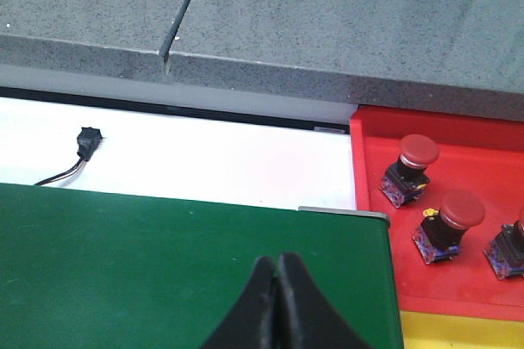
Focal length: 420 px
Is the red button at x=462, y=208 left or right of the gripper, and by how much? 159 mm right
For alignment with the yellow tray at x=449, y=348, how should the TCP move across and up or down in its own frame? 146 mm right, then 193 mm down
Compute the lateral displacement of the small black connector at x=89, y=139 from the center of the fingertips. 207 mm left
